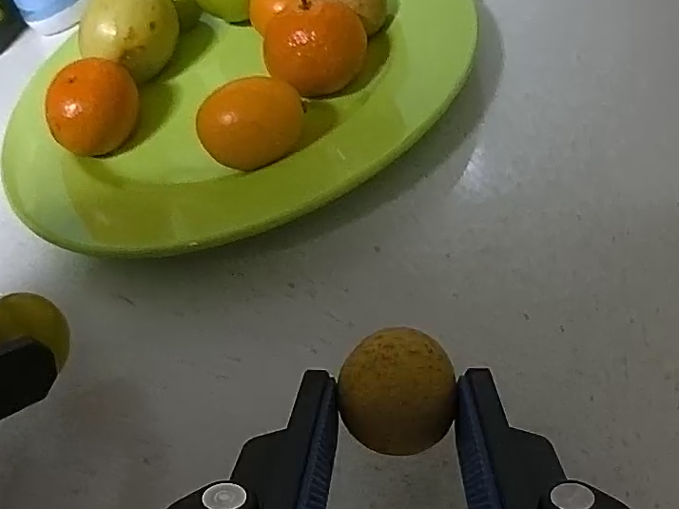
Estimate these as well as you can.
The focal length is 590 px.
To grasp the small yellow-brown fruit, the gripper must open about 2.4 cm.
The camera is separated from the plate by 20.7 cm.
